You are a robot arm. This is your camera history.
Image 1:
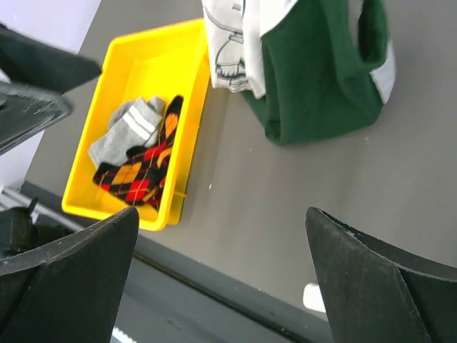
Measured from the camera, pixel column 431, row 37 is 14.7 in away.
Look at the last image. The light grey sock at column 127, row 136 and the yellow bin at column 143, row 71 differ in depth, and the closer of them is the light grey sock.
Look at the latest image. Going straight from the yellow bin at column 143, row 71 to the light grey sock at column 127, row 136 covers 6.8 in.
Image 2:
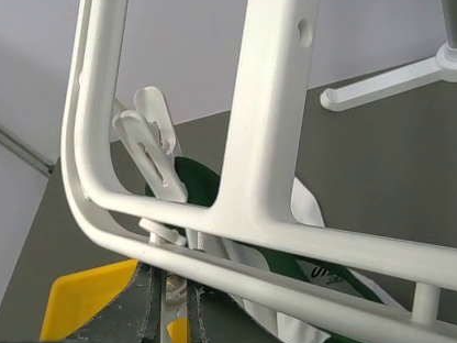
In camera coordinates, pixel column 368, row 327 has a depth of 3.4 in.
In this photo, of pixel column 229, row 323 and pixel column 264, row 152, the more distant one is pixel column 264, row 152.
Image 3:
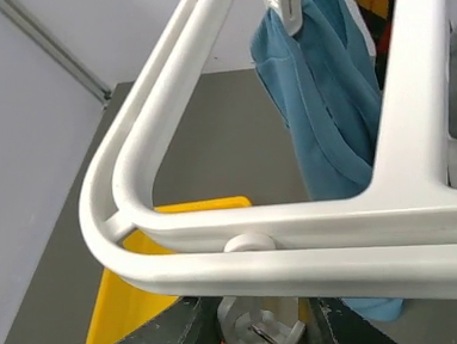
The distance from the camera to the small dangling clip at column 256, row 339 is 4.8 in.
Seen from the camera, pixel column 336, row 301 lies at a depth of 4.2 in.
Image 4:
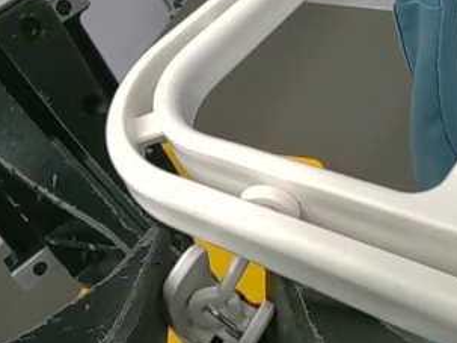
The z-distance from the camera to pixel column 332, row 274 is 3.8 in.
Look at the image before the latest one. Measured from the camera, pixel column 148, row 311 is 29.3 in away.
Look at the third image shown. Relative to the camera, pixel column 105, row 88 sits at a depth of 44.7 in.
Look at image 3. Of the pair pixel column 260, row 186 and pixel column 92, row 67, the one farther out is pixel column 92, row 67.
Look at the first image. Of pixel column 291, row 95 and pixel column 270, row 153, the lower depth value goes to pixel column 291, row 95.
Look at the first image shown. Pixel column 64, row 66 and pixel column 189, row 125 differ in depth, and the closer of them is pixel column 64, row 66.
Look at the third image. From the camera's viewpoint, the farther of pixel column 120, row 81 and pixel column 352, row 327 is pixel column 120, row 81.
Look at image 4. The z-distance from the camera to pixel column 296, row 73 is 34.4 in.
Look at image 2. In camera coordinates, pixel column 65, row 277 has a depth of 26.4 in.
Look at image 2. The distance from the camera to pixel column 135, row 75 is 29.9 in.
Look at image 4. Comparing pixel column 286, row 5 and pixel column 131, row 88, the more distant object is pixel column 286, row 5.
